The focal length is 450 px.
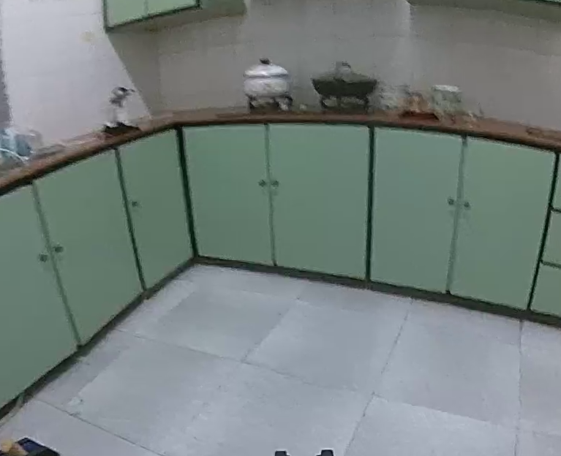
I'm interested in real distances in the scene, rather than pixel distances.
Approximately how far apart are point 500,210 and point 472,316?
0.481 metres

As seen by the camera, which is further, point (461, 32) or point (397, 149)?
point (461, 32)

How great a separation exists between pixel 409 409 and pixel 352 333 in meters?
0.459

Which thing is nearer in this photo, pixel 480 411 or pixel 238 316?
pixel 480 411

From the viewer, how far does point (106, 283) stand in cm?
179.4

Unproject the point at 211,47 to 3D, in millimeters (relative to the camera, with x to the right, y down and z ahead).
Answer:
(-405, -1098, 2522)

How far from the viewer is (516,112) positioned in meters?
1.932

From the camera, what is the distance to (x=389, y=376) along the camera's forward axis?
4.742 ft

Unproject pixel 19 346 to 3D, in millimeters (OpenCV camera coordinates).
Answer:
(-946, 366, 1384)

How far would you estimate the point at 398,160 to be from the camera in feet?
5.771

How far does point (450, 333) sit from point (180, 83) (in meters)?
2.121

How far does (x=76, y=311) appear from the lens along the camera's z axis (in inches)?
64.28

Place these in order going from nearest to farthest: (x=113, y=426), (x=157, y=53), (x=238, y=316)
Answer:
(x=113, y=426)
(x=238, y=316)
(x=157, y=53)

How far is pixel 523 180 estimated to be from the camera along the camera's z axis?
5.074ft

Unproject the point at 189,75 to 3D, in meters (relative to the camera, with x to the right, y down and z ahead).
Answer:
(-0.550, -0.966, 2.643)

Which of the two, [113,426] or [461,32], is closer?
[113,426]

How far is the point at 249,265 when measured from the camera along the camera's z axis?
7.531ft

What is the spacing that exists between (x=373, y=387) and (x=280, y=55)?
1806 millimetres

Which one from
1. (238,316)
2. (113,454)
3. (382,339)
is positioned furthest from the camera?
(238,316)

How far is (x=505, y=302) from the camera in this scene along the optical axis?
5.685 ft

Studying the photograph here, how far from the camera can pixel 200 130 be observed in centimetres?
211.2

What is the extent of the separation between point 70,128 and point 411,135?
1.657 metres

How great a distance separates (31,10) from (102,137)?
84.0 cm
